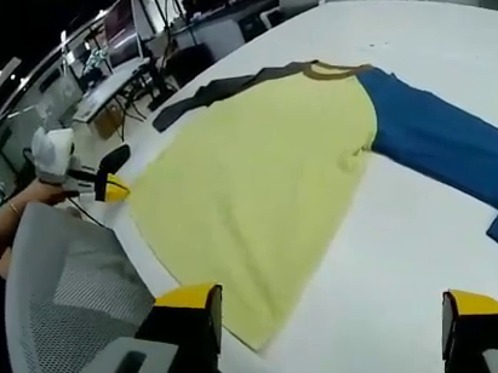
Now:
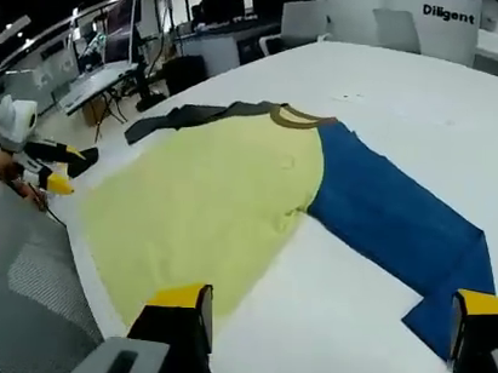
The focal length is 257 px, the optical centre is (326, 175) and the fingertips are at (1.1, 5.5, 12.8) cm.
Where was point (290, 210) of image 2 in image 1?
[355, 150]
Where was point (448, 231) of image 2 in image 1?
out of view
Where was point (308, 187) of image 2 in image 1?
[366, 127]
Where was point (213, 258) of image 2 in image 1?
[286, 211]
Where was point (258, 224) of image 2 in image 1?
[324, 170]
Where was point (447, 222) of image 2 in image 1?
out of view
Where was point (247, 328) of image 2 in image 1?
[340, 271]
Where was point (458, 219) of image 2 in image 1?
out of view
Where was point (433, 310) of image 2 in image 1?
out of view
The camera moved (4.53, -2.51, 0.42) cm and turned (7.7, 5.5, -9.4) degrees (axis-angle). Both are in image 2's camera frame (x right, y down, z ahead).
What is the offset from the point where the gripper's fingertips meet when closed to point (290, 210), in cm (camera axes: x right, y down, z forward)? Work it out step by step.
Match in image 1: (355, 150)
Lens distortion: small
Without the rotation = (355, 150) rotated by (-7.7, -5.5, 9.4) degrees = (331, 188)
Disparity in x = 331 - 290 = 41 px
Pixels from centre = 331 - 326 = 5 px
Depth = (focal length * move right - pixels from centre * move ahead) / disparity = (257 * 4.53 - 5 * 0.42) / 41 = (1164.21 - 2.1) / 41 = 1162.11 / 41 = 28.3 cm
Right of the camera = (x - centre x) * depth / focal length = (290 - 326) * 28.3 / 257 = -4.0 cm
Down from the camera = (y - centre y) * depth / focal length = (210 - 175) * 28.3 / 257 = 3.9 cm
From the fingertips = (right, down, depth) - fingertips = (-4.0, 3.9, 28.3) - (1.1, 5.5, 12.8) = (-5.1, -1.6, 15.5) cm
Between the fingers? no
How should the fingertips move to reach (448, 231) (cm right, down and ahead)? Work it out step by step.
Match in image 1: out of view, so can't triangulate
Estimated depth ≈ 25.7 cm
Right of the camera ≈ 13.6 cm
Down from the camera ≈ 6.3 cm
From the fingertips = (right, down, depth) - fingertips = (13.6, 6.3, 25.7) - (1.1, 5.5, 12.8) = (12.5, 0.8, 12.9) cm
Between the fingers? no
